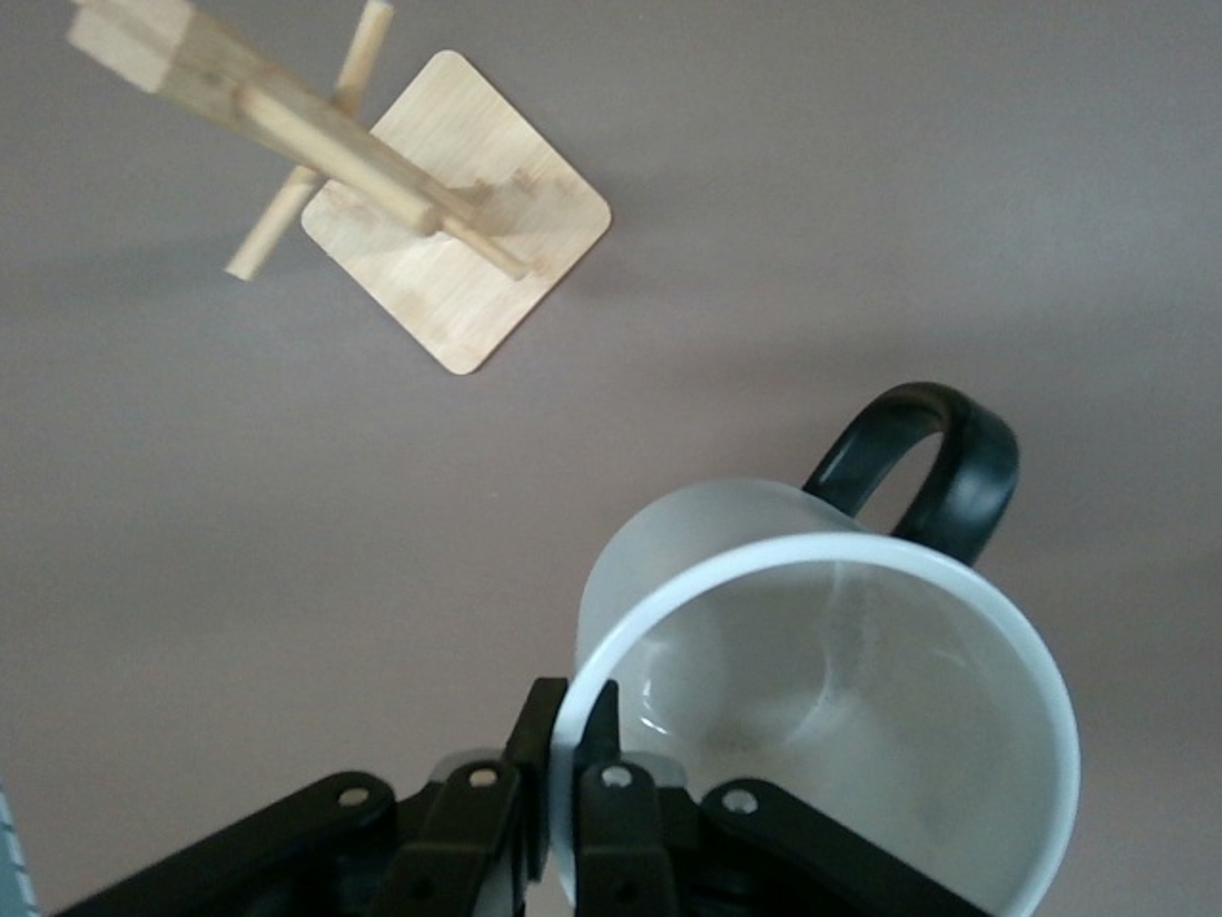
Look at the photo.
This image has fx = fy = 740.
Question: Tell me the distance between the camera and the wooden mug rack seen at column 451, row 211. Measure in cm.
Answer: 45.7 centimeters

